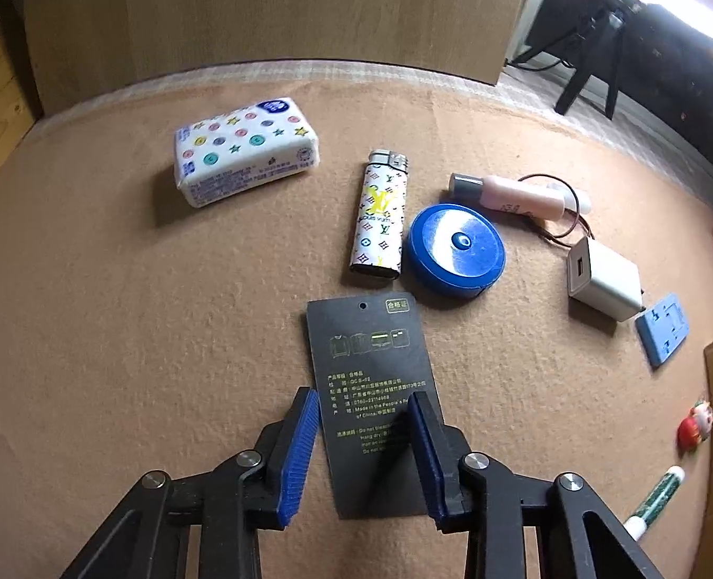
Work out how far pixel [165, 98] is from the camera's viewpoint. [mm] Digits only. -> 217
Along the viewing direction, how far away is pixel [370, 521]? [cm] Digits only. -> 10.5
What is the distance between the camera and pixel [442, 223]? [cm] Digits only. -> 15.4
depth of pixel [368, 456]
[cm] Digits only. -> 11.6
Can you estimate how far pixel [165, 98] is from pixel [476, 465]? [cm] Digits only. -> 33.3
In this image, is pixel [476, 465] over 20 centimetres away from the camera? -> no
